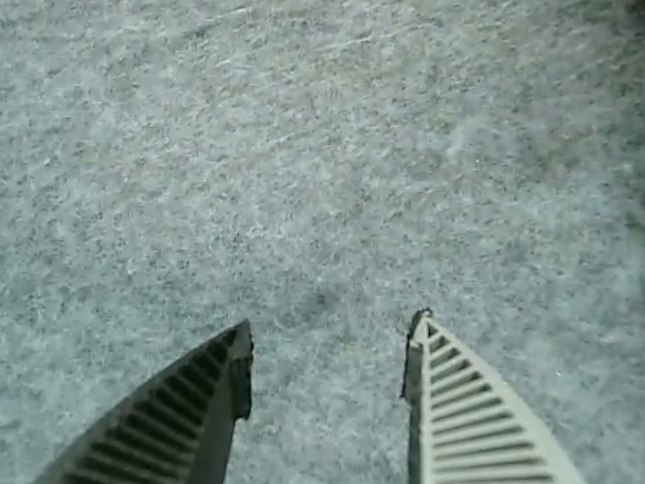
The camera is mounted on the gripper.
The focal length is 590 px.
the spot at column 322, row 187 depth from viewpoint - 0.172 metres
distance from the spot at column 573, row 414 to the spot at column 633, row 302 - 0.033 metres
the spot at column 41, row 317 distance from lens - 0.171 metres
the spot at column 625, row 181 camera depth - 0.165 metres
